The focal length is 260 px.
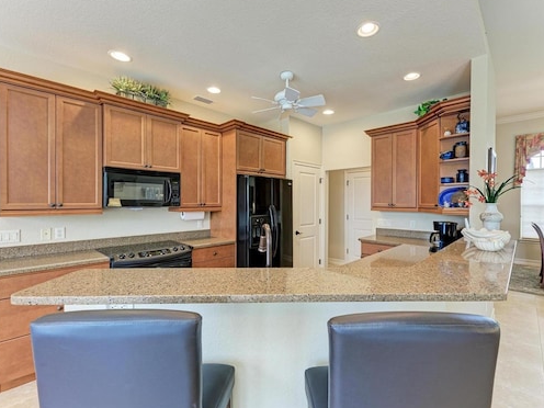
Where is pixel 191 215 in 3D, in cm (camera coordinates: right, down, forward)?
(-112, 16, 376)

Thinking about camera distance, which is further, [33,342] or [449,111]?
[449,111]

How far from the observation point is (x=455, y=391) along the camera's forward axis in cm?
74

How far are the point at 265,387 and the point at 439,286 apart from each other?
0.97 metres

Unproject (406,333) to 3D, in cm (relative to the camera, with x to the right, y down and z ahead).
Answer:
(37, 35, 71)

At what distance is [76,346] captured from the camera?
0.77 m

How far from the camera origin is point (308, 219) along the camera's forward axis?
4828 millimetres

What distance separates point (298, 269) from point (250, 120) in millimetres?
3711

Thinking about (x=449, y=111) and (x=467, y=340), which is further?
(x=449, y=111)

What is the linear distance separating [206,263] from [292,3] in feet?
9.23

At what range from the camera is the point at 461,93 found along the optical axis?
332cm

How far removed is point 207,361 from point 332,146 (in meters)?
4.31

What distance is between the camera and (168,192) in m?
3.22

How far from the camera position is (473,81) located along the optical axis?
2543mm

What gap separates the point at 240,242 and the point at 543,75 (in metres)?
4.59

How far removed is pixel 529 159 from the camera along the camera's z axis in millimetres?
5003

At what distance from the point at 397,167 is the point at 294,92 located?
1.95 m

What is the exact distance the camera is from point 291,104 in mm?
2837

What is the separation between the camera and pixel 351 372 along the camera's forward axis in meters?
0.76

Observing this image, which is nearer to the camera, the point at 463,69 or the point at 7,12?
the point at 7,12

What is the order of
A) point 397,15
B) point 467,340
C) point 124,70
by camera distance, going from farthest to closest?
point 124,70, point 397,15, point 467,340

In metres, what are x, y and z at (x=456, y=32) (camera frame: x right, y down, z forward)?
(1.56, -1.44, 2.12)

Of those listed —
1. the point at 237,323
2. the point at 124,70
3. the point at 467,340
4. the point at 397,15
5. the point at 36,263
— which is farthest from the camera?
the point at 124,70
